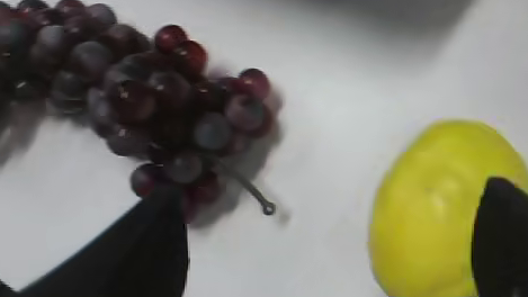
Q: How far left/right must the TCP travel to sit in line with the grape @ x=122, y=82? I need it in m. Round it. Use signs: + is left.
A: 0.09
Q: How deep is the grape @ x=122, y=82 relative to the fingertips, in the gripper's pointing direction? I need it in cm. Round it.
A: 12
